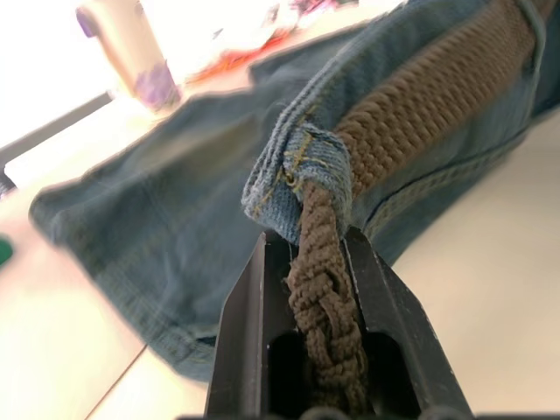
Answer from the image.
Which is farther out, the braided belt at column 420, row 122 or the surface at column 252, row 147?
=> The surface at column 252, row 147
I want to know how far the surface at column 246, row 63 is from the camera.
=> 23.2 inches
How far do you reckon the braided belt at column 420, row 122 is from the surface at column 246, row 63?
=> 21.2 inches
